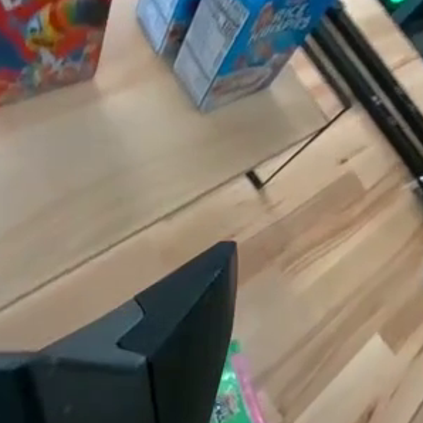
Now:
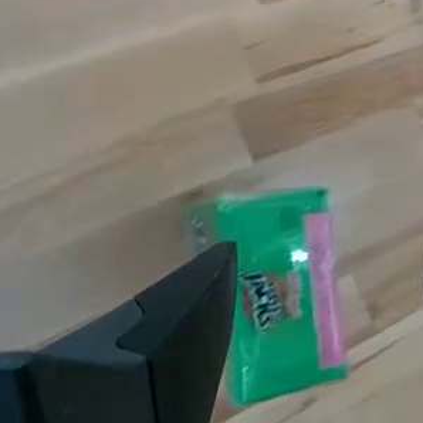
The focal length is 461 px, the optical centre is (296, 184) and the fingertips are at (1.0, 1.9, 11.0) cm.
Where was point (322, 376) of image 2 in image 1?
out of view
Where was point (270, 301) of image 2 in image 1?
[221, 408]
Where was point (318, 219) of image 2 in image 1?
[237, 356]
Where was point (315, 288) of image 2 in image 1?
[244, 395]
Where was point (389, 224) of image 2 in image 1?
[278, 348]
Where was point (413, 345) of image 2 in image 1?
out of view
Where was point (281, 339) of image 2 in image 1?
out of view
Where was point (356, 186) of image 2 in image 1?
[252, 328]
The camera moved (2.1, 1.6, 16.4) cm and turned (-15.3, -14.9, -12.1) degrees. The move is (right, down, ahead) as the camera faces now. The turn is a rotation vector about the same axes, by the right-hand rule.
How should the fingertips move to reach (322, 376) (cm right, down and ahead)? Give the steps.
In image 1: out of view, so can't triangulate
Depth by eye ≈ 15.9 cm
Right of the camera = (x − centre x) × depth / focal length = (322 − 296) × 15.9 / 461 = 0.9 cm
Down from the camera = (y − centre y) × depth / focal length = (376 − 184) × 15.9 / 461 = 6.6 cm
From the fingertips = (right, down, depth) − fingertips = (0.9, 6.6, 15.9) − (1.0, 1.9, 11.0) = (-0.1, 4.7, 4.9) cm
Between the fingers? no
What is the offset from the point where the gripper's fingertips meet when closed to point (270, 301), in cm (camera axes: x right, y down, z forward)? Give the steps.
In image 1: (221, 408)
Lens distortion: small
Corrected for the turn = (221, 408) rotated by (15.3, 14.9, 12.1) degrees = (314, 262)
Parallax in x = 314 − 270 = 44 px
Pixels from centre = 314 − 296 = 18 px
Depth = (focal length × move right − pixels from centre × move ahead) / parallax = (461 × 2.1 − 18 × 16.4) / 44 = (968.1 − 295.2) / 44 = 672.9 / 44 = 15.3 cm
Right of the camera = (x − centre x) × depth / focal length = (270 − 296) × 15.3 / 461 = -0.9 cm
Down from the camera = (y − centre y) × depth / focal length = (301 − 184) × 15.3 / 461 = 3.9 cm
From the fingertips = (right, down, depth) − fingertips = (-0.9, 3.9, 15.3) − (1.0, 1.9, 11.0) = (-1.9, 2.0, 4.3) cm
Between the fingers? no
